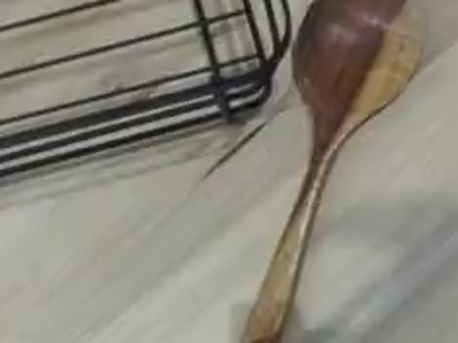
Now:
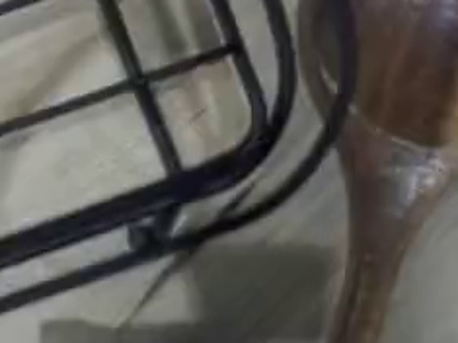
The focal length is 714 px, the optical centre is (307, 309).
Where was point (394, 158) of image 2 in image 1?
[329, 113]
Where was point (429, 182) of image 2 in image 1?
[346, 125]
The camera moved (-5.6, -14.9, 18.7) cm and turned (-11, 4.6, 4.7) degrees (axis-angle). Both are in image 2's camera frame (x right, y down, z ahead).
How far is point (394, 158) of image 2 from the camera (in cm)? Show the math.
Same point in image 1: (329, 113)
Lens distortion: small
Corrected for the turn = (329, 113) rotated by (11, -4.6, -4.7) degrees = (248, -44)
Disparity in y = -44 - 158 = -202 px
Pixels from centre = -44 - 309 = -353 px
Depth = (focal length · move down - pixels from centre · move ahead) / disparity = (714 · (-14.9) - (-353) · 18.7) / (-202) = (-10638.6 - (-6601.1)) / (-202) = -4037.5 / (-202) = 20.0 cm
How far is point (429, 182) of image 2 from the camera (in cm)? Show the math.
Same point in image 1: (346, 125)
Lens distortion: small
Corrected for the turn = (346, 125) rotated by (11, -4.6, -4.7) degrees = (267, -31)
Disparity in y = -31 - 182 = -213 px
Pixels from centre = -31 - 309 = -340 px
Depth = (focal length · move down - pixels from centre · move ahead) / disparity = (714 · (-14.9) - (-340) · 18.7) / (-213) = (-10638.6 - (-6358)) / (-213) = -4280.6 / (-213) = 20.1 cm
